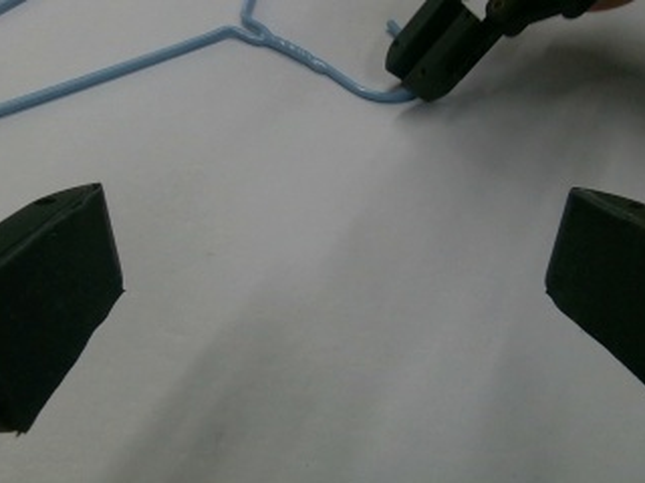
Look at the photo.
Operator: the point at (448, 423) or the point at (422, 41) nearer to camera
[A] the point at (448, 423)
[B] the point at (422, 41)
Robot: A
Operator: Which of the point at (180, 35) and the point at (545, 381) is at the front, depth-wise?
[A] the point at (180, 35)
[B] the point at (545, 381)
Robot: B
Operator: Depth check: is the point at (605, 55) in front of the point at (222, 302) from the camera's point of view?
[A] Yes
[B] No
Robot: B
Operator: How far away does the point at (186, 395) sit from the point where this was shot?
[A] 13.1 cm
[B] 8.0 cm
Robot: A
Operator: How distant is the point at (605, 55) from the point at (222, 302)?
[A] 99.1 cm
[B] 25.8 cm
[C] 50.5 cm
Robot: B
